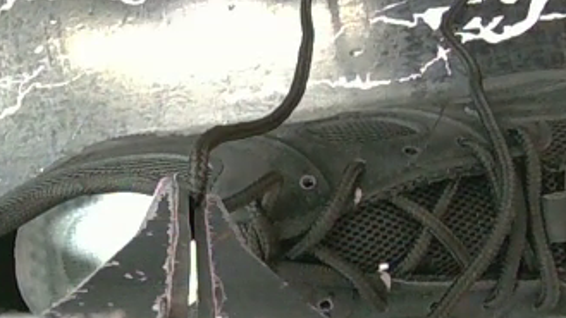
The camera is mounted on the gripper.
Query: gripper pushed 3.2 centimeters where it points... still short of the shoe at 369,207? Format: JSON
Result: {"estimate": false}
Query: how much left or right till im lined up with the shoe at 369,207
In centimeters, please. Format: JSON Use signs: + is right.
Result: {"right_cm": 4.7}
